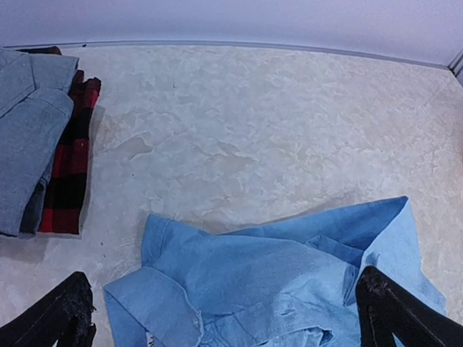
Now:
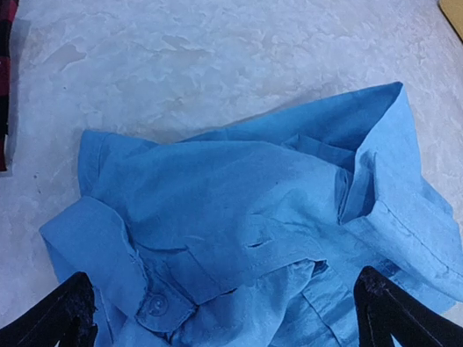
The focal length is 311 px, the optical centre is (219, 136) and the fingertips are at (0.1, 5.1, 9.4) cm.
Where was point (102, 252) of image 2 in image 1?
[163, 311]
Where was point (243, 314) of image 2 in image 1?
out of view
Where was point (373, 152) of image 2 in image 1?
[377, 253]
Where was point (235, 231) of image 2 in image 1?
[271, 303]
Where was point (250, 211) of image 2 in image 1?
[282, 291]
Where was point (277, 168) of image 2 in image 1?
[302, 262]
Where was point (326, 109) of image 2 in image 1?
[344, 215]
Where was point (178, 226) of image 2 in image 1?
[226, 297]
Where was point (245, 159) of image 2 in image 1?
[278, 253]
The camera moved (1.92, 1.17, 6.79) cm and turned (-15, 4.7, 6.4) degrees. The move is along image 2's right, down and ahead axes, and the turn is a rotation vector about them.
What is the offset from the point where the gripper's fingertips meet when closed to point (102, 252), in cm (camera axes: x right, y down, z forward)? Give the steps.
In image 1: (163, 311)
Lens distortion: too large to triangulate
Depth ≈ 16.7 cm
Right of the camera ≈ -7.0 cm
Down from the camera ≈ 6.9 cm
From the fingertips = (right, down, depth) - fingertips = (-7.0, 6.9, 16.7) - (0.1, 5.1, 9.4) = (-7.1, 1.8, 7.3) cm
Would closing now pinch that exact spot? no
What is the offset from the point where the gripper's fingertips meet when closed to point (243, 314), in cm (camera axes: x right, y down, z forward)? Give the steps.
In image 1: out of view, so can't triangulate
Depth ≈ 12.7 cm
Right of the camera ≈ 1.1 cm
Down from the camera ≈ 8.2 cm
From the fingertips = (right, down, depth) - fingertips = (1.1, 8.2, 12.7) - (0.1, 5.1, 9.4) = (1.0, 3.1, 3.3) cm
Would closing now pinch that exact spot? no
